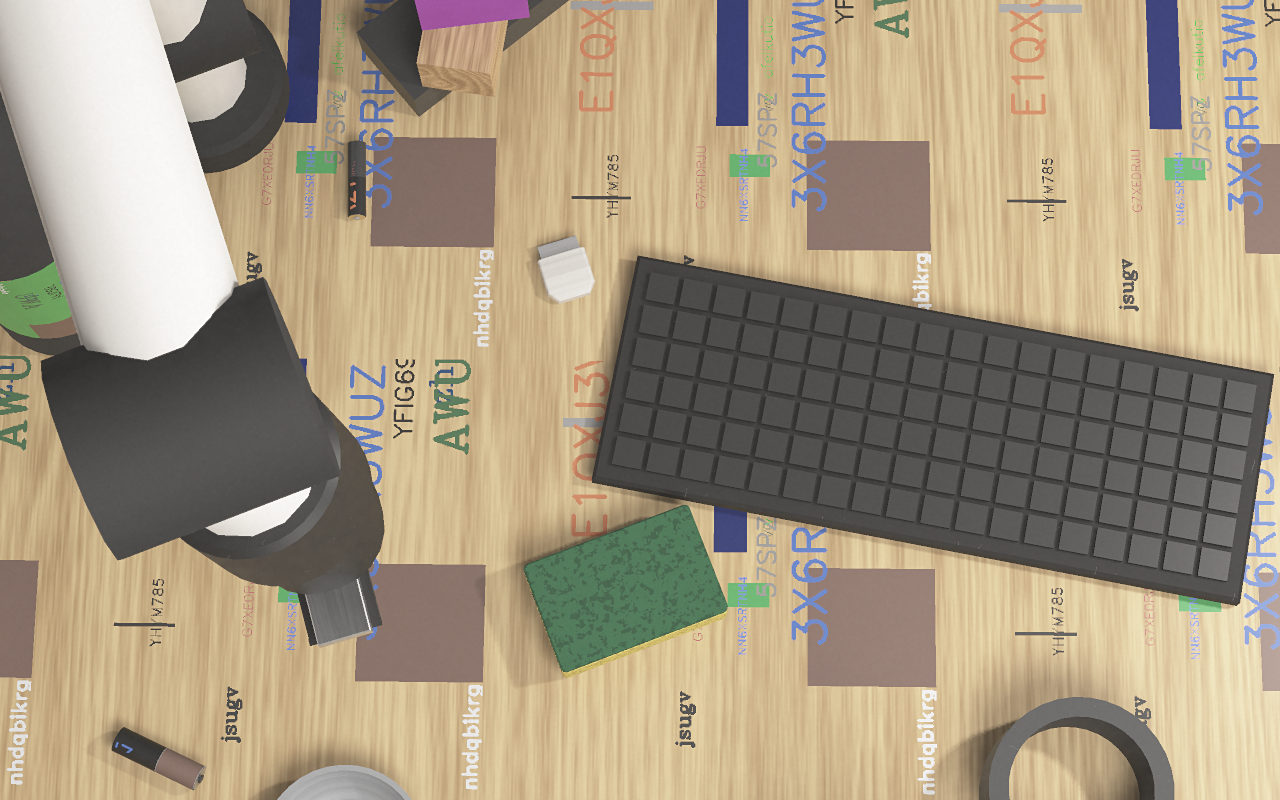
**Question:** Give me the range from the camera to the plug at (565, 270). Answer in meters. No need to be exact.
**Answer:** 1.6

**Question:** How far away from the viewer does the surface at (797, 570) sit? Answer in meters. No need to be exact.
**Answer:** 1.5

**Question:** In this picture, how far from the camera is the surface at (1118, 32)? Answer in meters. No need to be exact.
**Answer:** 1.6

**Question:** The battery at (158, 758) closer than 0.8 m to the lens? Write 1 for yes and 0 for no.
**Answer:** 0

